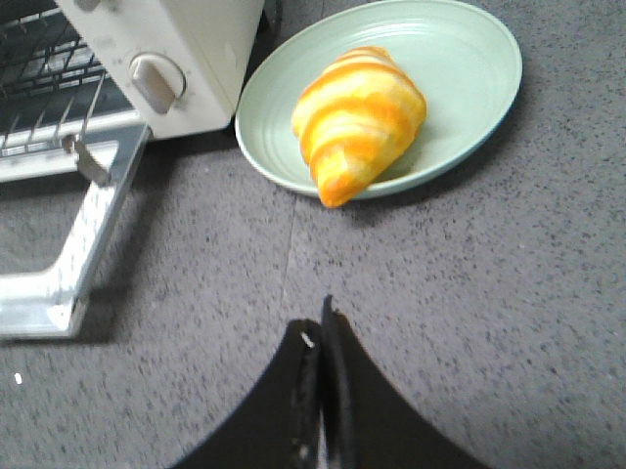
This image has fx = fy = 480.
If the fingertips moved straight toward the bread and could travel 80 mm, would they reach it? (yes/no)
no
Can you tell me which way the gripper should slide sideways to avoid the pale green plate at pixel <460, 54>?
left
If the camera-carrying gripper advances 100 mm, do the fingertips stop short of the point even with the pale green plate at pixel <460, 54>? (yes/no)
yes
